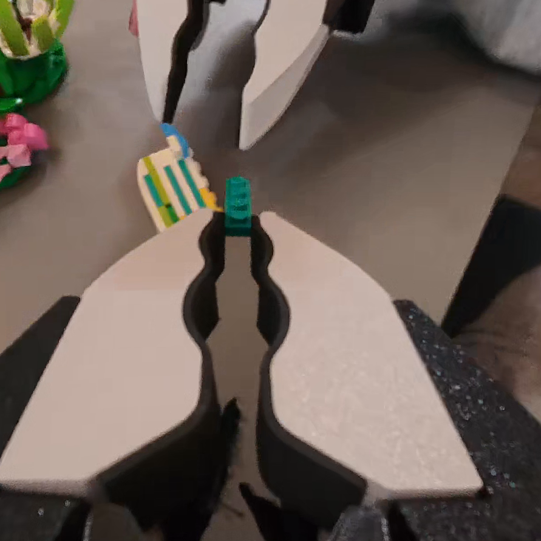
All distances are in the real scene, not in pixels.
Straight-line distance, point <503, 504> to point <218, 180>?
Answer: 18.2 cm.
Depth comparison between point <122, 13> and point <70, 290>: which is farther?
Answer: Point <122, 13>.
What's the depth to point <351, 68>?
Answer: 26.4 cm.
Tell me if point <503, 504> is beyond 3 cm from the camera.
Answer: Yes.
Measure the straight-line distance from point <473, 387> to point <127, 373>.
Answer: 5.5 cm.
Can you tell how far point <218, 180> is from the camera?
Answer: 22.4 cm.
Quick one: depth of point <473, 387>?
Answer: 8.1 cm.
